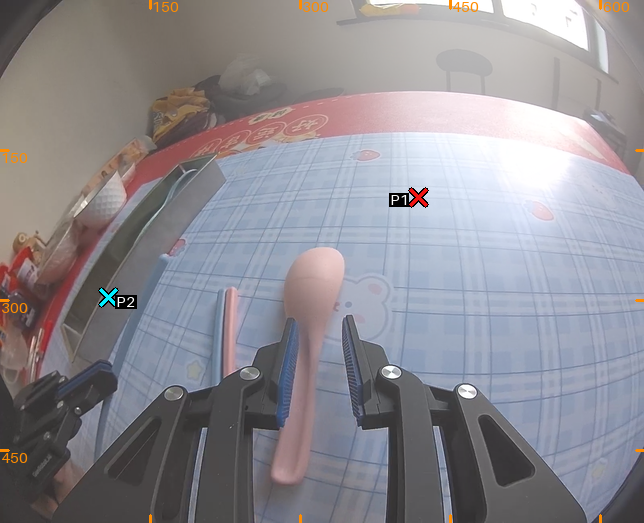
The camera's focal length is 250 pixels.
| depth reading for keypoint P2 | 16.9 cm. |
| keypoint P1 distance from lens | 18.5 cm. |
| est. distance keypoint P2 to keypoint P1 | 28.9 cm. |
